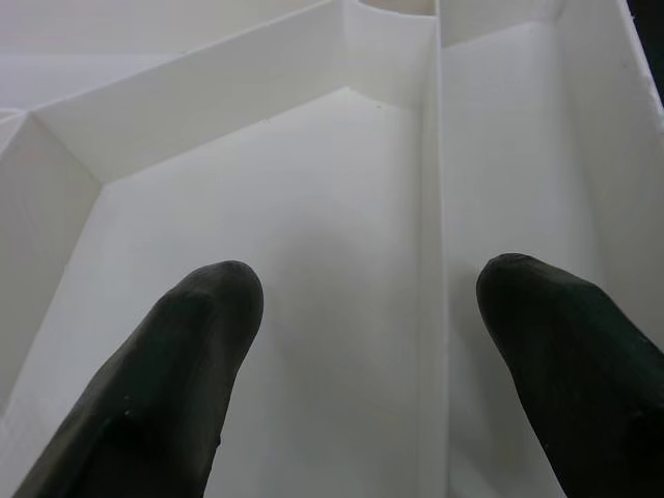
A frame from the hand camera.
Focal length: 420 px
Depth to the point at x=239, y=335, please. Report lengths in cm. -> Along the camera's viewing axis, the point at x=239, y=335 is 8.3 cm out.
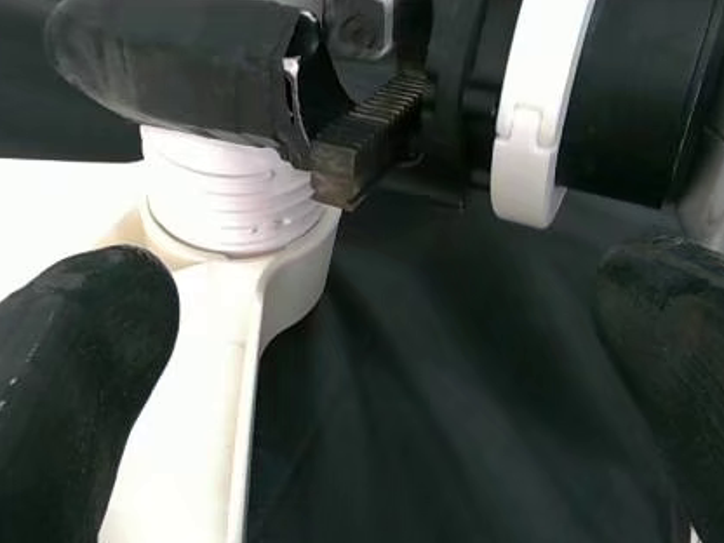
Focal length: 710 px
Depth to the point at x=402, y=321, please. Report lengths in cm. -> Along the camera's viewing axis, the point at x=402, y=321 is 23.9 cm out.
